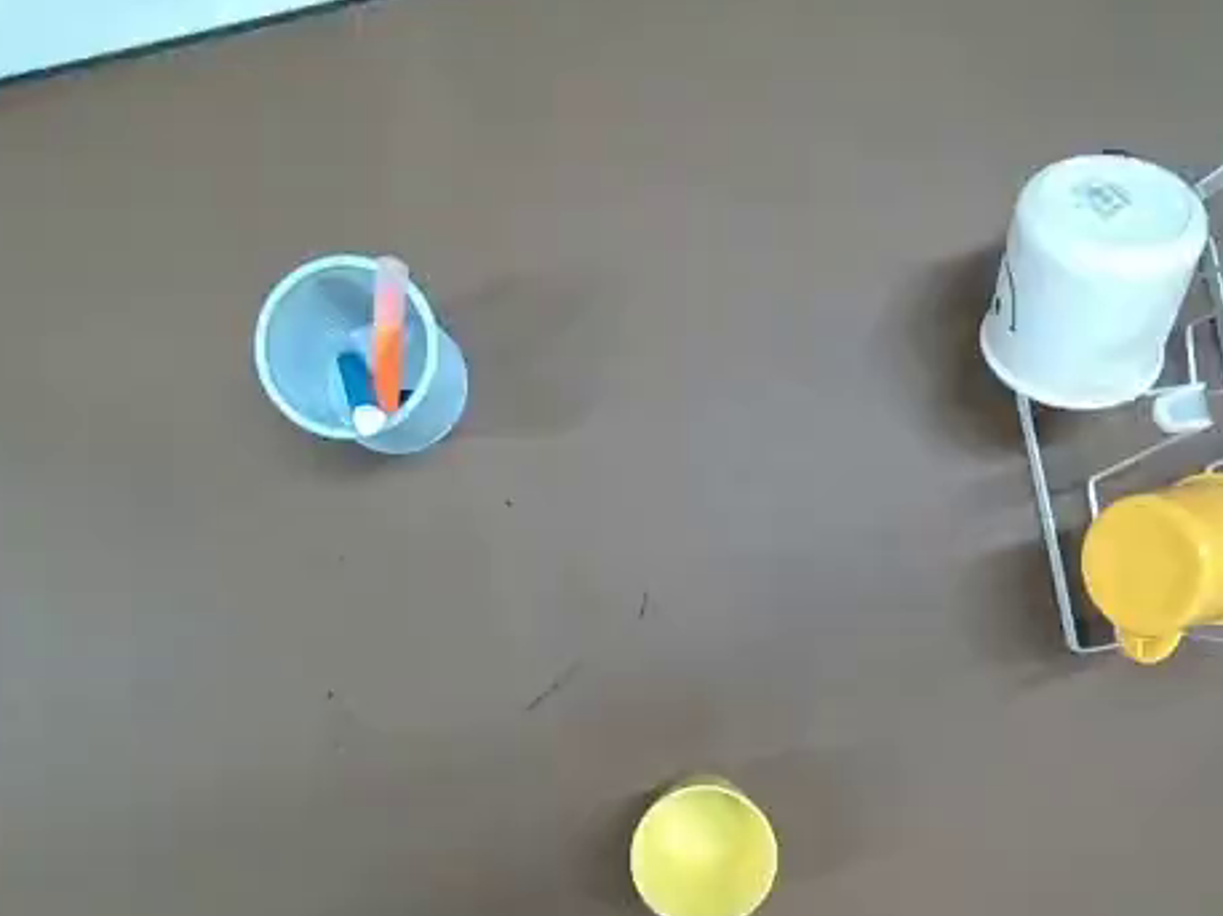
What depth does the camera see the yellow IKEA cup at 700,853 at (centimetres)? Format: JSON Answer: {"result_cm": 60.4}
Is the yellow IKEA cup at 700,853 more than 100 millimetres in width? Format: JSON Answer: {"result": false}
